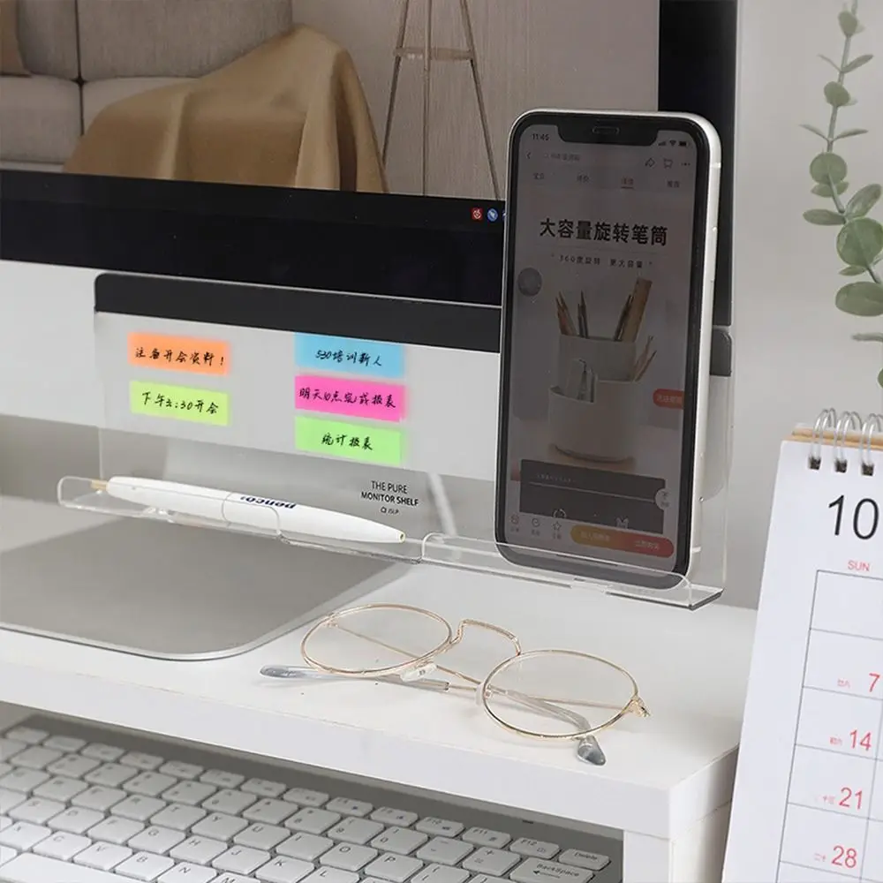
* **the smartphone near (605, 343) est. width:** 7 cm
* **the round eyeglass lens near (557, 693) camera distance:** 73 cm
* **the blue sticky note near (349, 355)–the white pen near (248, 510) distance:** 7 cm
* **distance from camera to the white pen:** 79 cm
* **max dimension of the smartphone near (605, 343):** 15 cm
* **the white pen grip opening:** 1 cm
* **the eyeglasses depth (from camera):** 73 cm
